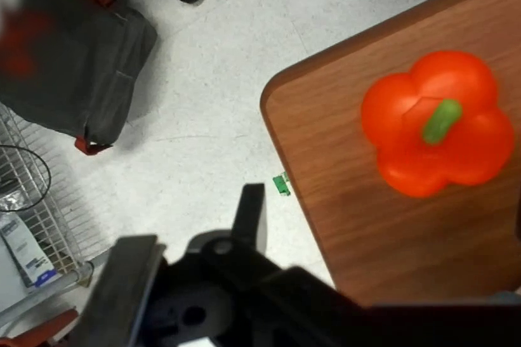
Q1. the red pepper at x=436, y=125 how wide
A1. 4.0cm

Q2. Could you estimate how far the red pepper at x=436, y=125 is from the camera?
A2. 13.9cm

